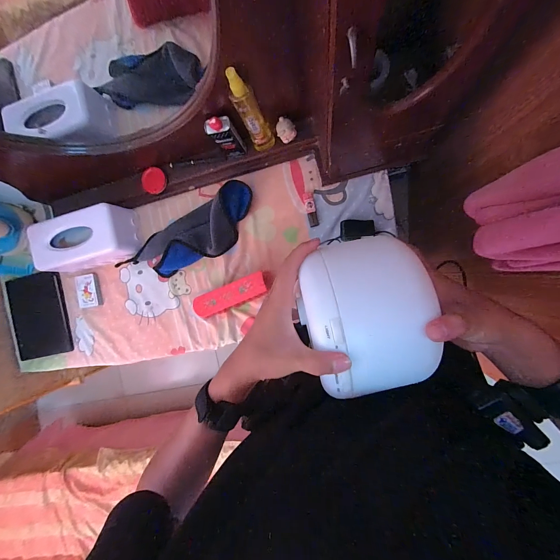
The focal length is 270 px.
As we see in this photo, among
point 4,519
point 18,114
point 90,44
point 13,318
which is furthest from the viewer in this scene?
point 4,519

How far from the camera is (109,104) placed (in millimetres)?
684

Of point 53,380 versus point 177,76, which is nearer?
point 177,76

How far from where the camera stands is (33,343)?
0.801m

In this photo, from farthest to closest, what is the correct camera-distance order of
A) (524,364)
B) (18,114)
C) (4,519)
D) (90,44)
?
1. (4,519)
2. (90,44)
3. (18,114)
4. (524,364)

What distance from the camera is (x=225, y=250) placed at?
2.220 ft

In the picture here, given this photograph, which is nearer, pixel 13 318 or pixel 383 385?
pixel 383 385

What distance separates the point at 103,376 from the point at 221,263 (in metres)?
1.650

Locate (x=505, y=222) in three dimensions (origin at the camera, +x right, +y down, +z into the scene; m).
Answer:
(0.398, -0.102, 0.482)

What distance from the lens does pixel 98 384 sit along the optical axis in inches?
70.09

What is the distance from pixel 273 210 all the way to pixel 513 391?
544 millimetres

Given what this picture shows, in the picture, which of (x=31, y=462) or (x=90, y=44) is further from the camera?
(x=31, y=462)

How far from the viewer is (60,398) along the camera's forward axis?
63.67 inches

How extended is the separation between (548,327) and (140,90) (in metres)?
0.988

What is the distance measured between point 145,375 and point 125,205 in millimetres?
1647

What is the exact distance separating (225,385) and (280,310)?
90 mm

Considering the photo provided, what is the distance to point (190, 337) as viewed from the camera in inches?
28.19

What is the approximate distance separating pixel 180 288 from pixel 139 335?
0.588 ft

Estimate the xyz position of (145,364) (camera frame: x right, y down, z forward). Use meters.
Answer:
(-0.970, 0.614, 1.976)

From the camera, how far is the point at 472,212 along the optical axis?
0.566m

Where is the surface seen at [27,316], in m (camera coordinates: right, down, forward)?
(-0.745, 0.107, 0.806)

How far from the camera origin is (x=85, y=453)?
4.003ft

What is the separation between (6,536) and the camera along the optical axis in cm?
106.6
